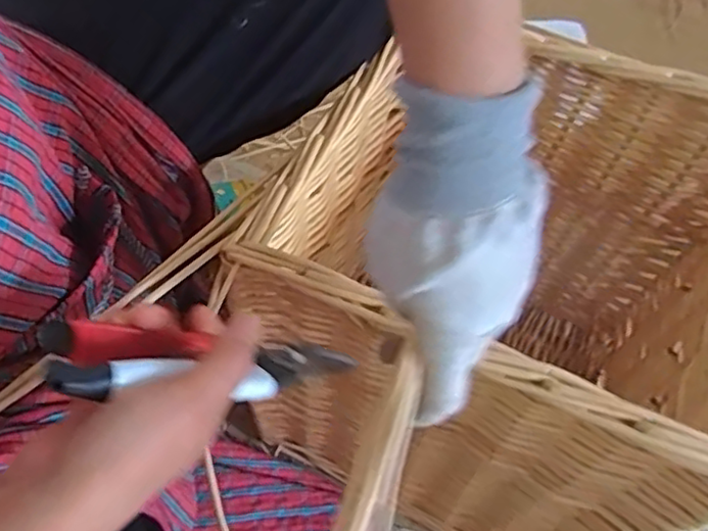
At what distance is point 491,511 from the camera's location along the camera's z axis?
1.930 feet

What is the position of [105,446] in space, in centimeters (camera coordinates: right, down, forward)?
(-9.9, 7.2, 25.3)

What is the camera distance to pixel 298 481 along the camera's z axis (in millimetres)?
684

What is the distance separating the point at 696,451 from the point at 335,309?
0.207 meters

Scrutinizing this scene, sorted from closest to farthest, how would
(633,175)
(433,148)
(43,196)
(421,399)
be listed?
(433,148) → (421,399) → (43,196) → (633,175)

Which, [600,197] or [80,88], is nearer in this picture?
[80,88]

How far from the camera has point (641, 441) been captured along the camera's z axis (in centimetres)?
39.1

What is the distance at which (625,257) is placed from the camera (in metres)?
0.712

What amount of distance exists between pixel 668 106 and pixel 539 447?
11.26 inches

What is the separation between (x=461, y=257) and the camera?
0.974 feet

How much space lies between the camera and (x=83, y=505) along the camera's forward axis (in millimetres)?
243

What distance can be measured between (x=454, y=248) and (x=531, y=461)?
23.9 centimetres

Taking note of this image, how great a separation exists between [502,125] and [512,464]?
28.7 cm

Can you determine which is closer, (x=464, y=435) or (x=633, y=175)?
(x=464, y=435)

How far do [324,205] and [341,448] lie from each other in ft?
0.793

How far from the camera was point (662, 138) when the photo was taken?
22.83 inches

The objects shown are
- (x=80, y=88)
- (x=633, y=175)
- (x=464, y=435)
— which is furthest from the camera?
(x=633, y=175)

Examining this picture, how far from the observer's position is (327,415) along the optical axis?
23.68 inches

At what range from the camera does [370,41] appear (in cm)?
50.6

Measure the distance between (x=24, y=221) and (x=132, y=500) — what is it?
0.597 feet

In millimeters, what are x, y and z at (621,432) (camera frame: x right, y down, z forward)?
(141, 90, 393)

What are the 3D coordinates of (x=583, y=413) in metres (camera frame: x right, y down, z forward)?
(0.123, 0.081, 0.396)

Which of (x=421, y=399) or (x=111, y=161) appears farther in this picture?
(x=111, y=161)
